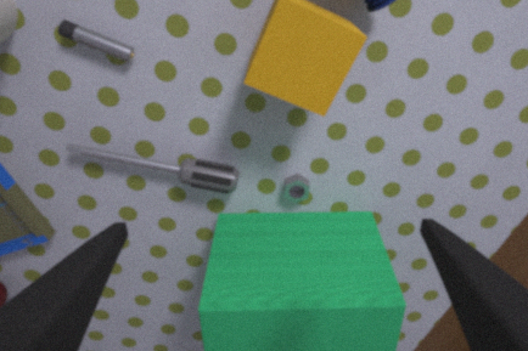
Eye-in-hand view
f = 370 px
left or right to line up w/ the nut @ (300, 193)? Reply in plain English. In the photo, the nut @ (300, 193) is found to the right of the gripper.
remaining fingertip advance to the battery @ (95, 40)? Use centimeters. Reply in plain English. The along-axis distance from the fingertips to the battery @ (95, 40) works out to 14.0 centimeters.
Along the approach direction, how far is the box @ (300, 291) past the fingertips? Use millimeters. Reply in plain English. The box @ (300, 291) lies ahead of the gripper tips, along the gripper axis, by 70 millimeters.
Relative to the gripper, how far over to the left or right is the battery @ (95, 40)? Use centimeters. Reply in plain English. The side offset from the fingertips to the battery @ (95, 40) works out to 11.4 centimeters to the left.
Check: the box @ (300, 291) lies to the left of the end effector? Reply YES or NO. NO.
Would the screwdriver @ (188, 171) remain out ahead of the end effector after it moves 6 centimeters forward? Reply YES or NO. YES.
